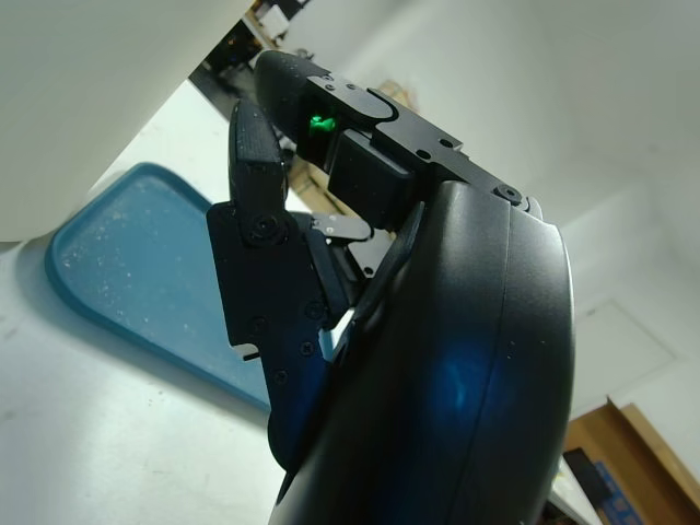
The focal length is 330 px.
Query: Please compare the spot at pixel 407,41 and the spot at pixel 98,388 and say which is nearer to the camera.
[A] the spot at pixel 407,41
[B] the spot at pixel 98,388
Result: B
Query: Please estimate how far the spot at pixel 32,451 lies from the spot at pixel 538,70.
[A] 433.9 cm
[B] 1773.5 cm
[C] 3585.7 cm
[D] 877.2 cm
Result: A
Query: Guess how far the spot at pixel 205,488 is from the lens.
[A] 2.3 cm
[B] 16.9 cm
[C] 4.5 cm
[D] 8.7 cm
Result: B
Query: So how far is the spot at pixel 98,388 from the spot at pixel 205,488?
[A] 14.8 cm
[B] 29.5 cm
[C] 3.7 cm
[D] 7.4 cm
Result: D
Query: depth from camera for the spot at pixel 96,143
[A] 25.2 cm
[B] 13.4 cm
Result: B
